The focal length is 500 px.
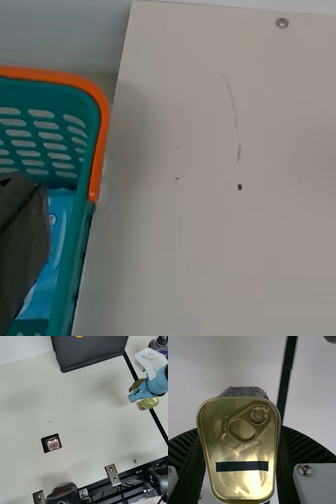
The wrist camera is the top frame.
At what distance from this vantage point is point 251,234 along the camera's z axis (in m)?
0.437

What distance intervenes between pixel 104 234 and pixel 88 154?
0.076 m

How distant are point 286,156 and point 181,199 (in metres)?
0.108

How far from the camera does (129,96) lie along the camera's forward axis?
0.511 meters

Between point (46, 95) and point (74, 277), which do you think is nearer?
point (74, 277)

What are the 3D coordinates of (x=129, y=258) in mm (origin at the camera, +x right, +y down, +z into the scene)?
(-30, 76, 438)

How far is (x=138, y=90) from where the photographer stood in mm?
514

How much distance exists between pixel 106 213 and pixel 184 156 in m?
0.087

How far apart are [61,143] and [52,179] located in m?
0.079

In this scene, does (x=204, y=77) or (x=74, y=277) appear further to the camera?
(x=204, y=77)

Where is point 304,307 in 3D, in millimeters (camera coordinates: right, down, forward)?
(113, 116, 405)

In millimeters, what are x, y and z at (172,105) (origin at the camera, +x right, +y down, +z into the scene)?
(6, -63, 503)

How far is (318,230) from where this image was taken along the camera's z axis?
17.04 inches

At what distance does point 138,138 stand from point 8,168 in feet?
0.657

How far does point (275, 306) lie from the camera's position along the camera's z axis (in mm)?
408

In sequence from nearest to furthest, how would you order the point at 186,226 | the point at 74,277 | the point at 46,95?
the point at 74,277 → the point at 186,226 → the point at 46,95

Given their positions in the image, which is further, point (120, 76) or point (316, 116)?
point (120, 76)

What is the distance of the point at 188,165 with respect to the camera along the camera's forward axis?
1.549 ft

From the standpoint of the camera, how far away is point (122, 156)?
0.482m

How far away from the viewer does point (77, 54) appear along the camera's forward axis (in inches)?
26.13

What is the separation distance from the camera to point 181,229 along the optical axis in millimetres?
445

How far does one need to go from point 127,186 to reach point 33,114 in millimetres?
126

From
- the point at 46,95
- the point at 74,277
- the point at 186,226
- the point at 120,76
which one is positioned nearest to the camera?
the point at 74,277
